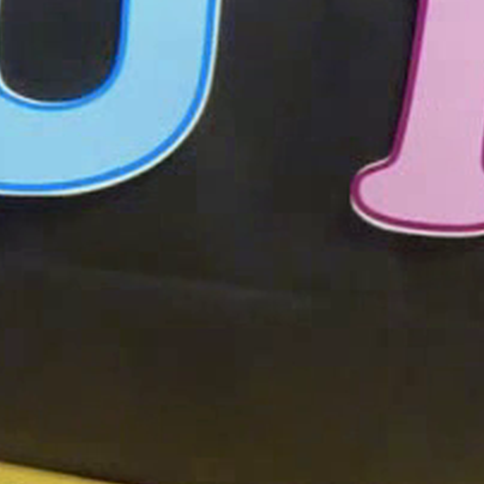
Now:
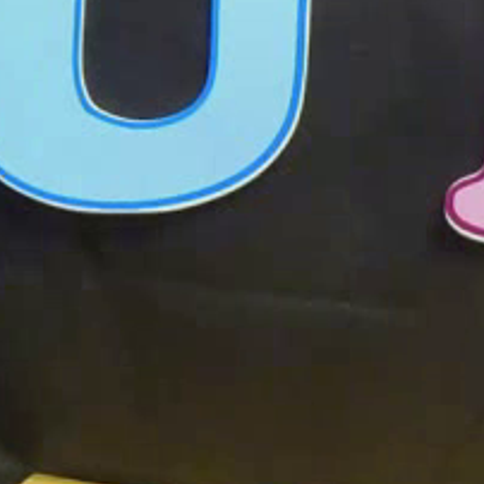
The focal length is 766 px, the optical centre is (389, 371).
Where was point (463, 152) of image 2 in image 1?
[373, 138]
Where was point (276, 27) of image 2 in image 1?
[187, 10]
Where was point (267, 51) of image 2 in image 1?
[176, 34]
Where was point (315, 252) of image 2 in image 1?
[221, 239]
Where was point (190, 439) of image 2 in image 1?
[102, 424]
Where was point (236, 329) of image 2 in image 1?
[144, 315]
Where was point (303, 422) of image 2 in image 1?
[211, 410]
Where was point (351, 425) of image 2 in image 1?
[259, 413]
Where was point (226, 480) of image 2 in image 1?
[138, 466]
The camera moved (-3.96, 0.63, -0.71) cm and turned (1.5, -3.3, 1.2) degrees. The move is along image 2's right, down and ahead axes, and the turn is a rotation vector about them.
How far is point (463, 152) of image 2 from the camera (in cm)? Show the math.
In image 1: (373, 138)
Lens distortion: too large to triangulate
Depth ≈ 53.8 cm
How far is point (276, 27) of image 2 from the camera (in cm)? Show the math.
In image 1: (187, 10)
Lens distortion: too large to triangulate
Depth ≈ 50.2 cm
